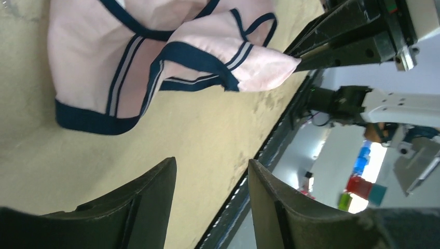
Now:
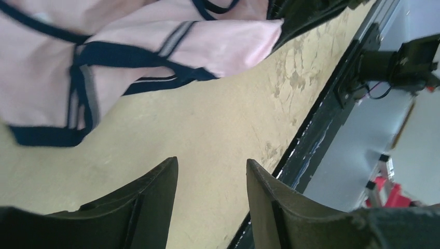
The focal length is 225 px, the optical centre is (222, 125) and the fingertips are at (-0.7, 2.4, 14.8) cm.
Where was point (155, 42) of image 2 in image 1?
[228, 55]
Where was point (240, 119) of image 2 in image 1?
[228, 127]
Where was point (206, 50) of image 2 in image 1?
[253, 70]
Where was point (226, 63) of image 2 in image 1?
[252, 83]
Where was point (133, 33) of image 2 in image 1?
[211, 44]
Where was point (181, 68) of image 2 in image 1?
[233, 80]
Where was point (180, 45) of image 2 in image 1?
[242, 63]
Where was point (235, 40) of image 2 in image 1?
[268, 67]
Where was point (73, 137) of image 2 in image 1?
[114, 125]
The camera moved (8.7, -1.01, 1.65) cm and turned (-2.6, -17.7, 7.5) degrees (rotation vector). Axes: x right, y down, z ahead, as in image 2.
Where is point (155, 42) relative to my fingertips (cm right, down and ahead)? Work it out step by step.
In image 1: (228, 55)
Lens distortion: small
With the camera's turn undone = (228, 55) rotated by (2.6, 17.7, -7.5) degrees = (290, 35)
Shift in x = 290 - 155 = 135 px
Pixels from centre = 290 - 222 = 68 px
Depth = (focal length * move right - pixels from centre * move ahead) / shift = (225 * 8.7 - 68 * 1.65) / 135 = (1957.5 - 112.2) / 135 = 1845.3 / 135 = 13.7 cm
Right of the camera = (x - centre x) * depth / focal length = (155 - 222) * 13.7 / 225 = -4.1 cm
Down from the camera = (y - centre y) * depth / focal length = (42 - 125) * 13.7 / 225 = -5.1 cm
Offset = (right, down, depth) - fingertips = (-4.1, -5.1, 13.7) - (-0.7, 2.4, 14.8) = (-3.4, -7.5, -1.1) cm
Between the fingers? no
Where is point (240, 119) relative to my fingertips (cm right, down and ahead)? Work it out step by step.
In image 1: (228, 127)
Lens distortion: small
With the camera's turn undone = (228, 127) rotated by (2.6, 17.7, -7.5) degrees = (300, 111)
Shift in x = 300 - 240 = 60 px
Pixels from centre = 300 - 222 = 78 px
Depth = (focal length * move right - pixels from centre * move ahead) / shift = (225 * 8.7 - 78 * 1.65) / 60 = (1957.5 - 128.7) / 60 = 1828.8 / 60 = 30.5 cm
Right of the camera = (x - centre x) * depth / focal length = (240 - 222) * 30.5 / 225 = 2.4 cm
Down from the camera = (y - centre y) * depth / focal length = (119 - 125) * 30.5 / 225 = -0.8 cm
Offset = (right, down, depth) - fingertips = (2.4, -0.8, 30.5) - (-0.7, 2.4, 14.8) = (3.1, -3.2, 15.7) cm
Between the fingers? no
